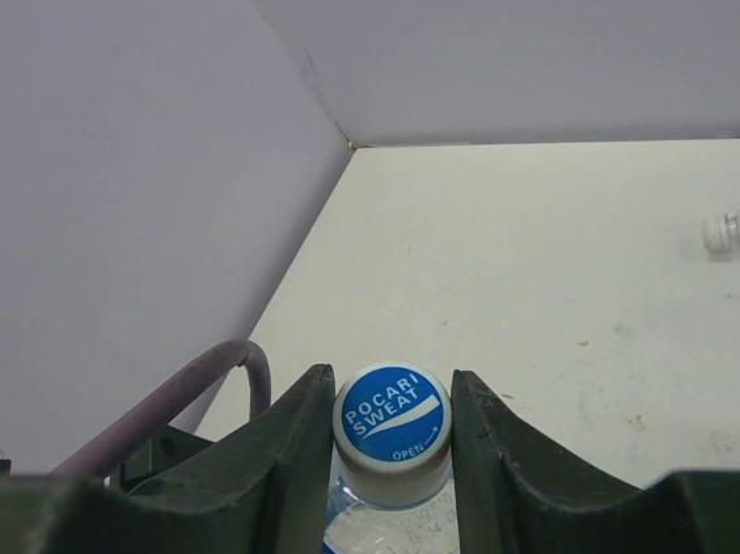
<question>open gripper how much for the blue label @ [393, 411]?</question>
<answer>Probably around 2.4 cm.</answer>
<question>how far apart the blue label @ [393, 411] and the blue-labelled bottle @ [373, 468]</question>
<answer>1.4 cm</answer>
